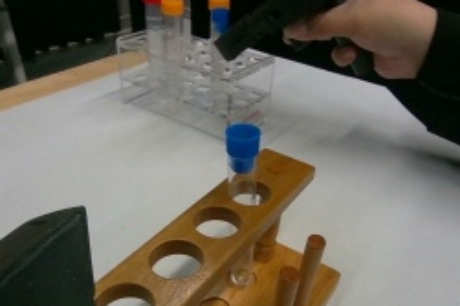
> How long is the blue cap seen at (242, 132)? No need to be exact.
2 cm
